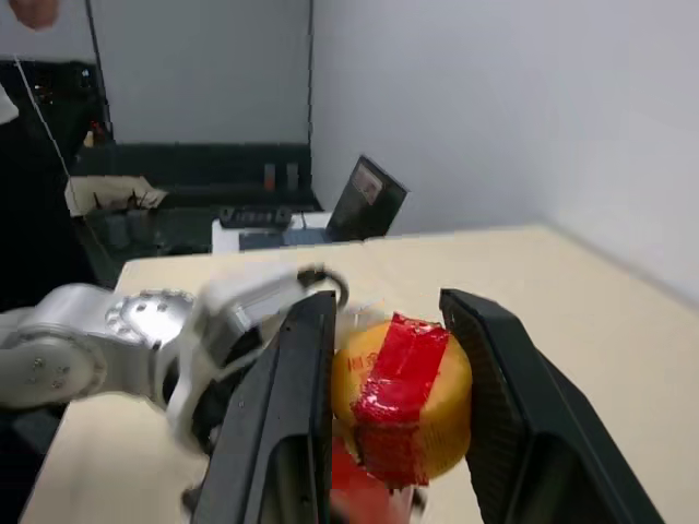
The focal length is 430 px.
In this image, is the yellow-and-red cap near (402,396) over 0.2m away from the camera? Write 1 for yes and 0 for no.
0
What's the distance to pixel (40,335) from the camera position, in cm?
23.4cm
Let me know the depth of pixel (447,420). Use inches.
2.8in
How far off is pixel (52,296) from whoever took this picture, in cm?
26.0cm
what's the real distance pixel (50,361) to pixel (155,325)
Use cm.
5.7cm
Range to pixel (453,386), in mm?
74mm
